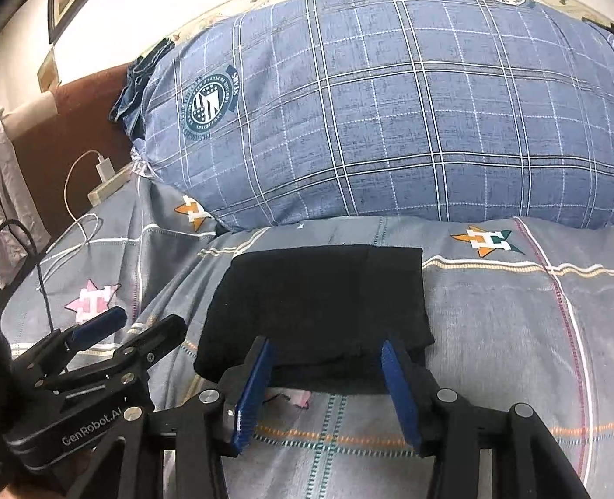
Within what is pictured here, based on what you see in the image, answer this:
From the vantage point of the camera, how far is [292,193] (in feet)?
1.535

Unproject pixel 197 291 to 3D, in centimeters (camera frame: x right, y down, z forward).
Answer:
(-16.6, 6.0, 37.8)

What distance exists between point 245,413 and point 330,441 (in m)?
0.139

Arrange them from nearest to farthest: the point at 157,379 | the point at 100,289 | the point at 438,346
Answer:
the point at 438,346, the point at 157,379, the point at 100,289

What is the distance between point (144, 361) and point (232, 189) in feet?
1.397

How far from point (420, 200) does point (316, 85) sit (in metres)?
0.258

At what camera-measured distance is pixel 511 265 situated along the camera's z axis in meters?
0.259

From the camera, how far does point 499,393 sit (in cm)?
15.4

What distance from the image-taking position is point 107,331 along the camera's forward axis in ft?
0.544

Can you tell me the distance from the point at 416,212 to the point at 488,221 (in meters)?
0.129

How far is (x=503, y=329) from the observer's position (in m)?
0.198

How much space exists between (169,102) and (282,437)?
0.635 metres

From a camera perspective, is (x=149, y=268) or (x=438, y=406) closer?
(x=438, y=406)

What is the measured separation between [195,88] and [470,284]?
0.595 metres

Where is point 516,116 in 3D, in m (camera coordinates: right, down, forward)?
(0.326, -0.225, 0.291)

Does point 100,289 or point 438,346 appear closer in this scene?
point 438,346

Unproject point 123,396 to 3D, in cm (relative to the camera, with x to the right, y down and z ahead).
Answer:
(-7.7, 5.7, 7.8)

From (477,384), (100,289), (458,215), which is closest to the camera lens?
(477,384)

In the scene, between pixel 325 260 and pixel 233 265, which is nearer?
pixel 325 260

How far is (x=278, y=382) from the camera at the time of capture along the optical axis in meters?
0.203

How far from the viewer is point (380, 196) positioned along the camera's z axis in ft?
1.398

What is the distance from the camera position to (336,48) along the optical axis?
35.7 cm

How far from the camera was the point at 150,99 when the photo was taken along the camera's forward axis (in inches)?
18.49
